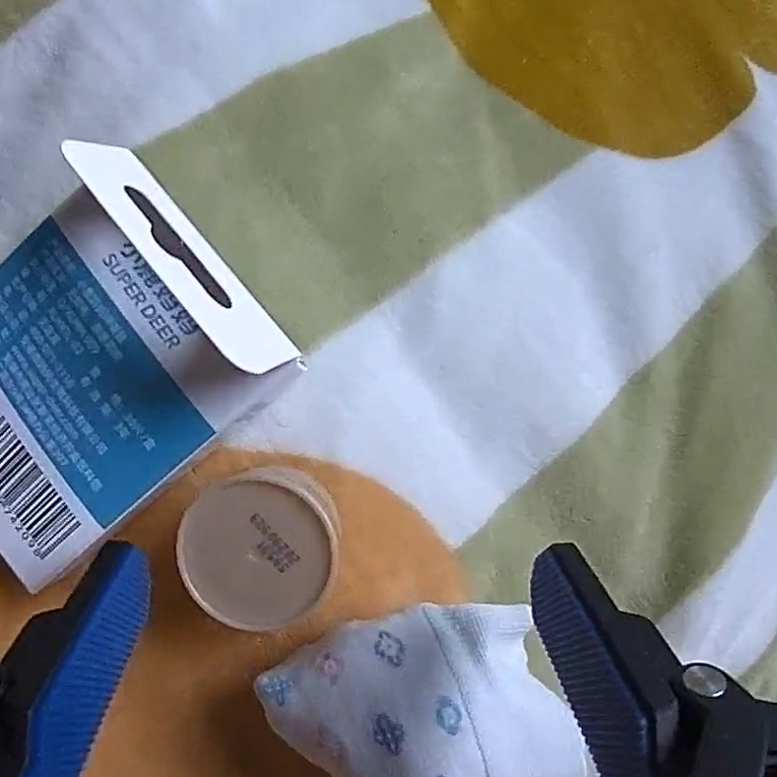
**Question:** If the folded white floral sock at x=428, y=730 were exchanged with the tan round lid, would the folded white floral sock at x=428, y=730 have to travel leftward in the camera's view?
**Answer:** Yes

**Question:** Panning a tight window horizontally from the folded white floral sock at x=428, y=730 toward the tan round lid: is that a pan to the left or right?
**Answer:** Left

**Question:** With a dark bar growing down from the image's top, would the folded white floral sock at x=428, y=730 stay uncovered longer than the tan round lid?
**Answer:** Yes

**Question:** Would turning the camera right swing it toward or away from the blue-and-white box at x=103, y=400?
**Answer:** Away from

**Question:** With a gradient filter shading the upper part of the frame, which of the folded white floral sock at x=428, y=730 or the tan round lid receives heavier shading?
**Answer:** The tan round lid

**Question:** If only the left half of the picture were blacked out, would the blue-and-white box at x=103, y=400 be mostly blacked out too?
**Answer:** Yes

